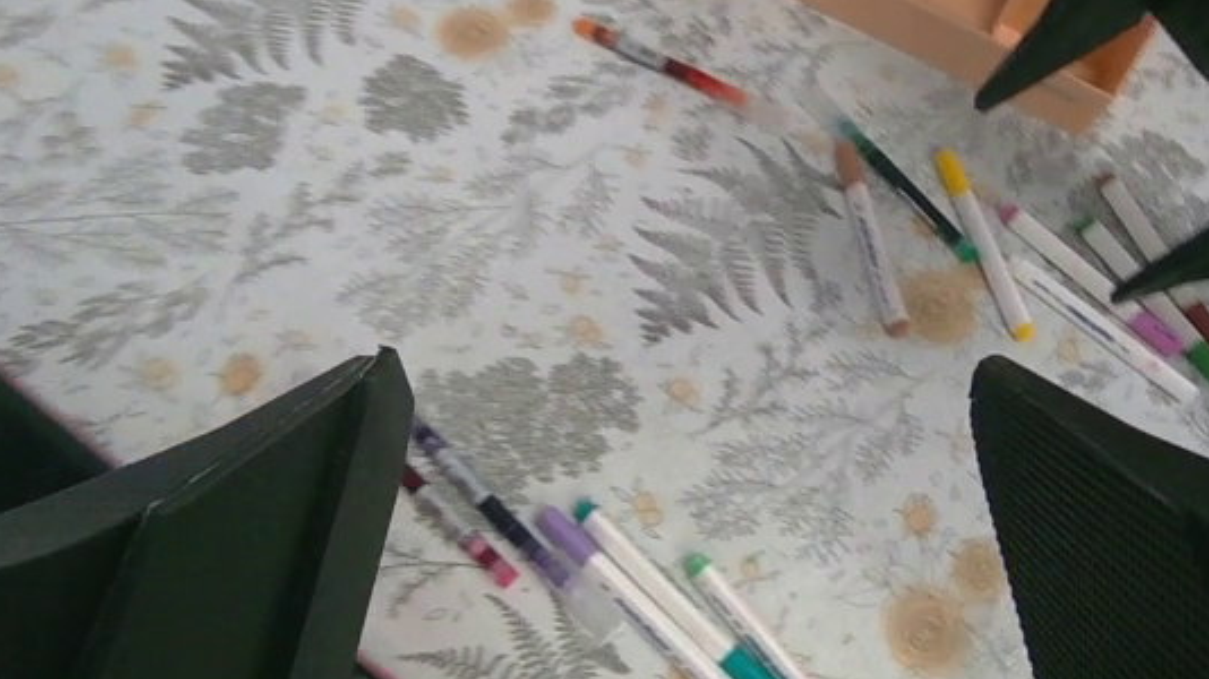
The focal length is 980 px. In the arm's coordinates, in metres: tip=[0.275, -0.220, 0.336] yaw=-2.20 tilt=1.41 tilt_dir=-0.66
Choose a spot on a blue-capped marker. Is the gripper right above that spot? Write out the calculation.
Blue-capped marker: at (723, 650)
Going straight down, the gripper lands at: (570, 662)
Error right in the image ≈ 0.066 m
Error up in the image ≈ 0.005 m
Image right, in the arm's axes = (cos(yaw), sin(yaw)) = (cos(-2.20), sin(-2.20)) = (-0.589, -0.808)
Image up, in the arm's axes = (-sin(yaw), cos(yaw)) = (0.808, -0.589)
Move = error right · image right + error up · image up = 0.066 · (-0.589, -0.808) + 0.005 · (0.808, -0.589) = (-0.035, -0.056) m
Goal = tip + move = (0.275, -0.220) + (-0.035, -0.056) = (0.240, -0.276) m
Distance to move = √((-0.035)² + (-0.056)²) = 0.066 m
Lined up (within 0.02 m)? 0.066 ≥ 0.02, so no
